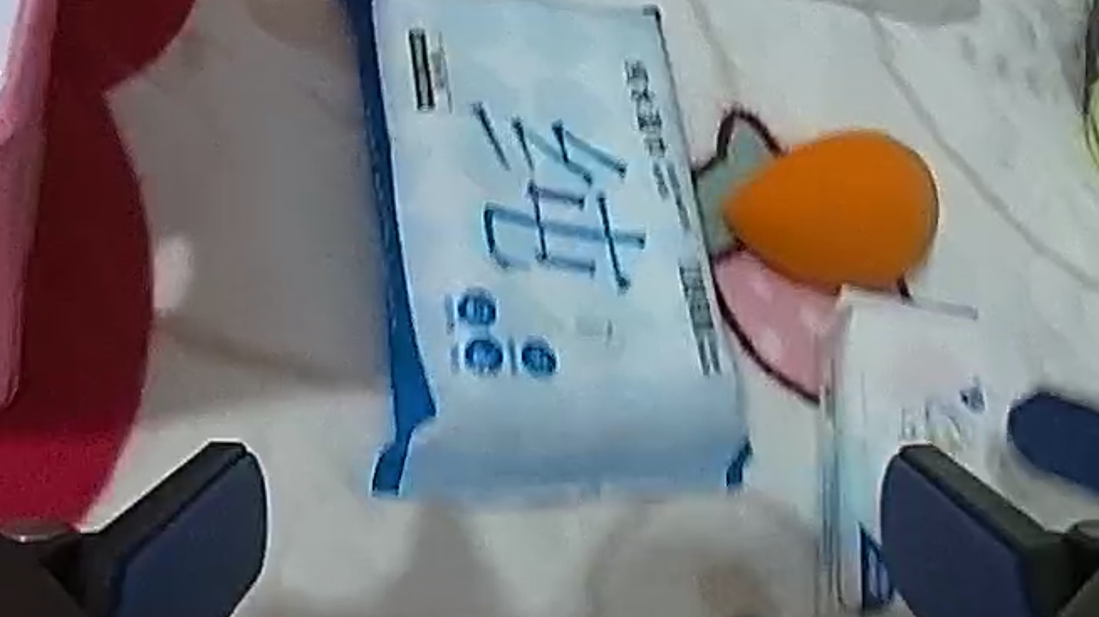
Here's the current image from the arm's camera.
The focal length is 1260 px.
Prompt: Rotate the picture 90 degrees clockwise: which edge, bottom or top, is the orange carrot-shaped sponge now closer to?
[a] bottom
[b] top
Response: [a]

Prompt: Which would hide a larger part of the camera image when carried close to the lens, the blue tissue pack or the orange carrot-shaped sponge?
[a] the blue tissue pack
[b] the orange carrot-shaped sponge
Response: [a]

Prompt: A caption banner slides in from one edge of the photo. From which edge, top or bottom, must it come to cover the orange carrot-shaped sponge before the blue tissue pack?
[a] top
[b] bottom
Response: [a]

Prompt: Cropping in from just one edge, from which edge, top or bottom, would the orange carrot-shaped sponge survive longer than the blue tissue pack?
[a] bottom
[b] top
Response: [a]

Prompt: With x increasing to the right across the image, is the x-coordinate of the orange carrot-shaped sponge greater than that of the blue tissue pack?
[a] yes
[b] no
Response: [a]

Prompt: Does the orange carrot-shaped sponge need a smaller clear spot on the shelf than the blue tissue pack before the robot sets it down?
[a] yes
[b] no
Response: [a]

